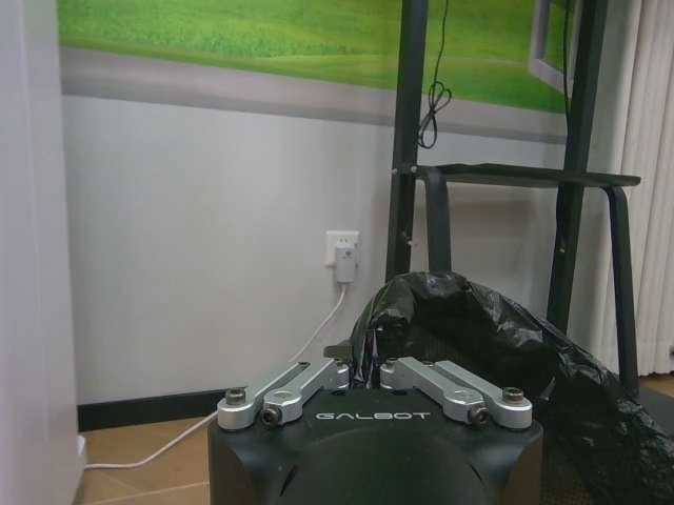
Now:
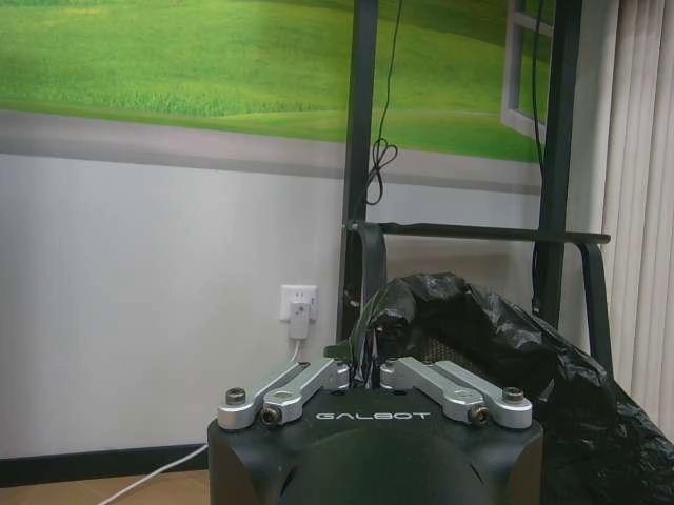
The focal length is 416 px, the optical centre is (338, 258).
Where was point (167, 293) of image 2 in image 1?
[218, 239]
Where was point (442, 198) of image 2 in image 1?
[474, 146]
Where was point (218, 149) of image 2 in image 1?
[265, 93]
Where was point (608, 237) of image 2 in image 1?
[638, 179]
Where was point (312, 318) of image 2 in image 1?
[357, 263]
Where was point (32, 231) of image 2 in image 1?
[79, 177]
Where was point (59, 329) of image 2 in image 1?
[111, 278]
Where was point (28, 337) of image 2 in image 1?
[81, 286]
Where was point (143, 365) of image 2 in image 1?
[196, 312]
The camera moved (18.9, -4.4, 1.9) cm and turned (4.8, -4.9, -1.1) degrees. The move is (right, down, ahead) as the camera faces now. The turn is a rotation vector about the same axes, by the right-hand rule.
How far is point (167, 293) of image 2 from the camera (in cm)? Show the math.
In image 1: (218, 239)
Lens distortion: small
Corrected for the turn = (218, 239) rotated by (-4.8, 4.9, 1.1) degrees = (256, 272)
Disparity in x = 256 - 167 = 89 px
Pixels from centre = 256 - 338 = -82 px
Depth = (focal length * move right - pixels from centre * move ahead) / disparity = (416 * 18.9 - (-82) * 1.9) / 89 = (7862.4 - (-155.8)) / 89 = 8018.2 / 89 = 90.1 cm
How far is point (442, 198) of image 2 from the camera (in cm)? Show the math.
In image 1: (474, 146)
Lens distortion: small
Corrected for the turn = (474, 146) rotated by (-4.8, 4.9, 1.1) degrees = (513, 183)
Disparity in x = 513 - 442 = 71 px
Pixels from centre = 513 - 338 = 175 px
Depth = (focal length * move right - pixels from centre * move ahead) / disparity = (416 * 18.9 - 175 * 1.9) / 71 = (7862.4 - 332.5) / 71 = 7529.9 / 71 = 106.1 cm
